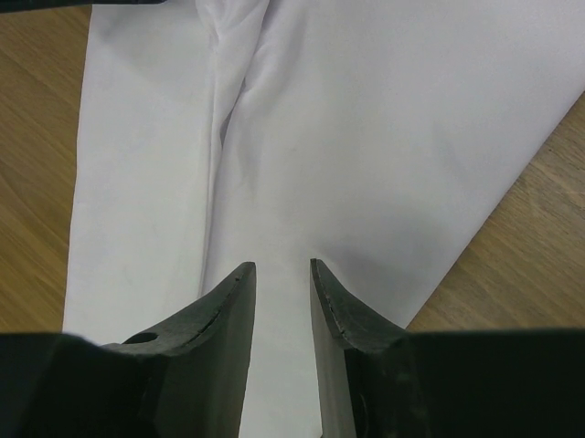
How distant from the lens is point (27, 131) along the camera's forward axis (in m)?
0.23

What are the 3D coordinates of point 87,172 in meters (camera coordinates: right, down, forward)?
(-0.128, -0.031, 0.222)

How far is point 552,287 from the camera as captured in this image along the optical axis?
0.14m

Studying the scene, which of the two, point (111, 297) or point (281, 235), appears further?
point (111, 297)

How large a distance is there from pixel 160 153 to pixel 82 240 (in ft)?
0.32

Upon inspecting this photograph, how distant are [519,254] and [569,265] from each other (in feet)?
0.06

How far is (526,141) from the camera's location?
130mm

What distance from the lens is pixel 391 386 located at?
3.8cm

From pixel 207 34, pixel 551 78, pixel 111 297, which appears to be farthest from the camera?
pixel 111 297

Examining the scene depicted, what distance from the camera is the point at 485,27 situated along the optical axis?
12.5 centimetres

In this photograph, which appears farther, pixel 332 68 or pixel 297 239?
pixel 297 239

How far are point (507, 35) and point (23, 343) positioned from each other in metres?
0.15

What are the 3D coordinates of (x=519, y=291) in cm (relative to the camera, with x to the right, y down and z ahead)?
(9.3, 2.9, 14.7)

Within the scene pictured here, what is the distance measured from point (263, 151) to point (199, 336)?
11.3 cm

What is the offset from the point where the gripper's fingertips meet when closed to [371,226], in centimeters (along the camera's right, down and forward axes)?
(4.0, -1.7, 1.2)

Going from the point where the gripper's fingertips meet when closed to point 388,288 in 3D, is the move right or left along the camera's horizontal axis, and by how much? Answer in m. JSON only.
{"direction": "right", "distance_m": 0.048}

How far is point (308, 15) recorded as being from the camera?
0.15 meters

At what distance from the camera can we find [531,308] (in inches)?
5.80

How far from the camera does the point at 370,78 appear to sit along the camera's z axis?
0.14m

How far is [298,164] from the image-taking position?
0.546 ft

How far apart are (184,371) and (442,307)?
13.5cm

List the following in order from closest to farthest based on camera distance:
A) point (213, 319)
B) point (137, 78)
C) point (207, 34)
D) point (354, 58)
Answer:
point (213, 319) → point (354, 58) → point (207, 34) → point (137, 78)

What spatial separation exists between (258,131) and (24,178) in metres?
0.19

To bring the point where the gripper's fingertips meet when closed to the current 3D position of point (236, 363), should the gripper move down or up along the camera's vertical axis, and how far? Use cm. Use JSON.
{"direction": "down", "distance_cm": 2.1}

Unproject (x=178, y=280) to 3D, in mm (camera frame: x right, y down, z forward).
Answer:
(-70, 36, 217)

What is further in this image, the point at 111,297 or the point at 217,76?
the point at 111,297

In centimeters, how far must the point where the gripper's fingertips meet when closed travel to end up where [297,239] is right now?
3.1
